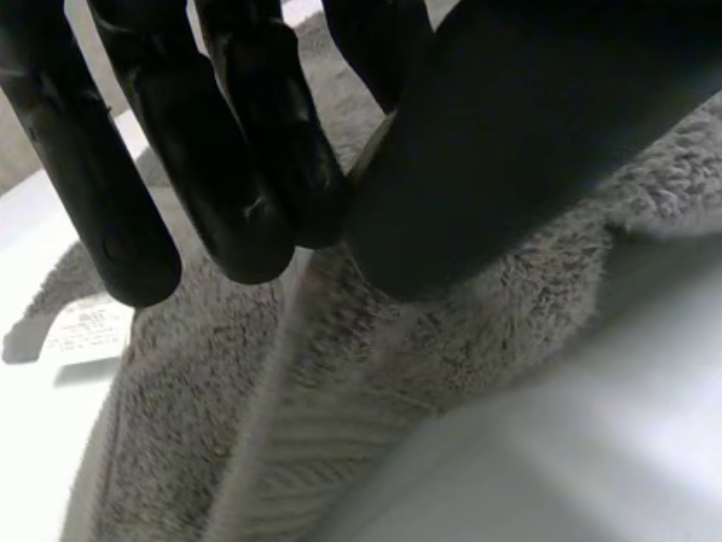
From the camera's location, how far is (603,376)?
0.508ft

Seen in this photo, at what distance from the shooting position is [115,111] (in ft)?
1.98

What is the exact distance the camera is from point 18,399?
27.8cm

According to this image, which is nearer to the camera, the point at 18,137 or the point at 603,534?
the point at 603,534

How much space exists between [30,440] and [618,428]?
0.21m

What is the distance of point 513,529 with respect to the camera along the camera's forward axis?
0.14 meters

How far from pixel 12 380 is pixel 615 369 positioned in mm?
254

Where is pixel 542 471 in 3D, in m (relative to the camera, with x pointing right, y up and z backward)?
(0.038, -0.043, -0.144)

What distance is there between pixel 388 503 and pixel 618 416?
0.05 meters

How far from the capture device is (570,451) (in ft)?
0.48

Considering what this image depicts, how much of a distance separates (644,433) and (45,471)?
0.19 m

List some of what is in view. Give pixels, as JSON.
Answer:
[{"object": "white tag", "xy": [87, 331]}]

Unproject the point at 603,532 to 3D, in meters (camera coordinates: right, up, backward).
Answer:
(0.046, -0.050, -0.130)

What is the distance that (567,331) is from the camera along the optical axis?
0.17 metres

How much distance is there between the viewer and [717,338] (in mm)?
150

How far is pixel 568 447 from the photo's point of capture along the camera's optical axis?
146 mm

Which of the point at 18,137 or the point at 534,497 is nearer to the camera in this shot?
the point at 534,497

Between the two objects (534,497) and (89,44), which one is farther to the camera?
(89,44)
